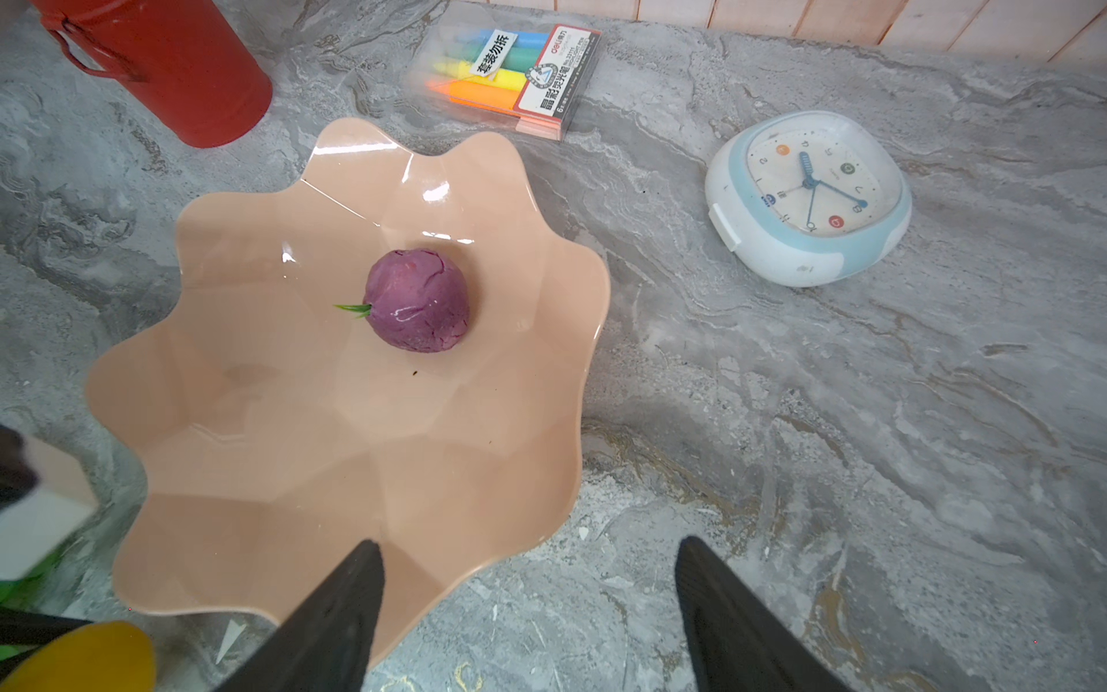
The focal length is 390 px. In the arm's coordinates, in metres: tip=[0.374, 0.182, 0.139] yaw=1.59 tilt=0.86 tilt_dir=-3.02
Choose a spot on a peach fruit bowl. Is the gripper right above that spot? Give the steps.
Peach fruit bowl: at (251, 540)
Where the gripper would land: (540, 540)
Gap right in the picture ≈ -0.140 m
Gap up in the picture ≈ -0.001 m
Picture right, in the arm's axes = (cos(yaw), sin(yaw)) = (cos(1.59), sin(1.59)) = (-0.019, 1.000)
Picture up, in the arm's axes = (-sin(yaw), cos(yaw)) = (-1.000, -0.019)
Move = gap right × picture right + gap up × picture up = -0.140 × (-0.019, 1.000) + (-0.001) × (-1.000, -0.019) = (0.004, -0.140) m
New position = tip + move = (0.374, 0.182) + (0.004, -0.140) = (0.378, 0.042) m
Distance to move = √(0.004² + (-0.140)²) = 0.140 m
Lined up (within 0.02 m)? 0.140 ≥ 0.02, so no
